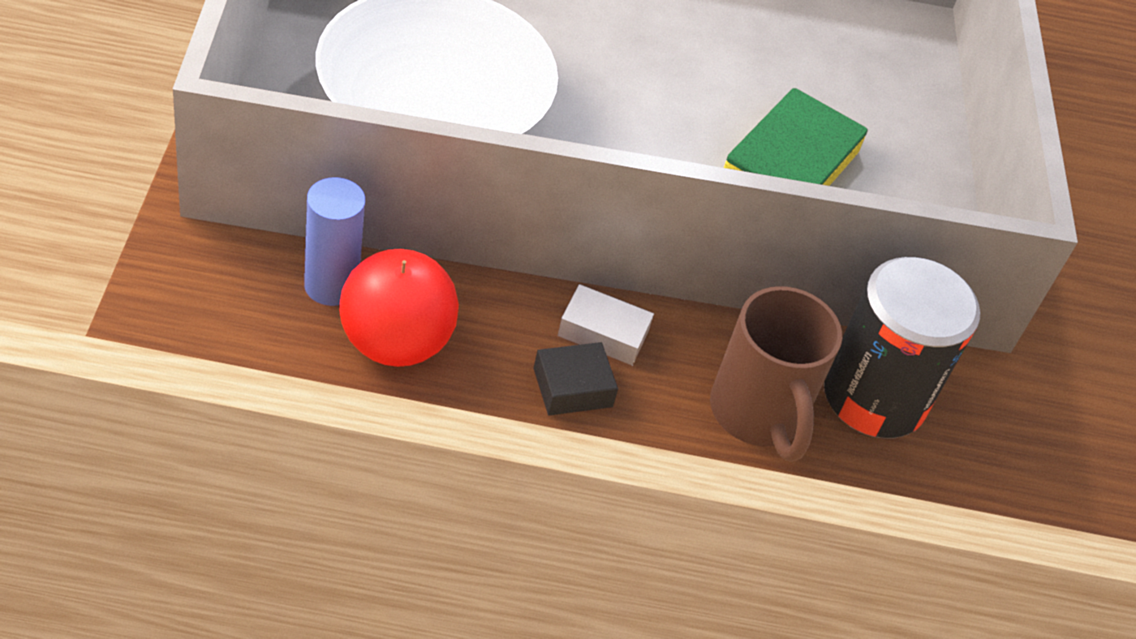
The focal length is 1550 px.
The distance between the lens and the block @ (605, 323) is one hundred five centimetres.
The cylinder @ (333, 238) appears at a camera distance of one hundred centimetres.
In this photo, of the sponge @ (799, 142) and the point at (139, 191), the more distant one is the point at (139, 191).
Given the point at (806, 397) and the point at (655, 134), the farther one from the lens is the point at (655, 134).
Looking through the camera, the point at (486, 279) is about one hundred nine centimetres away.
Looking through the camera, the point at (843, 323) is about one hundred eleven centimetres away.
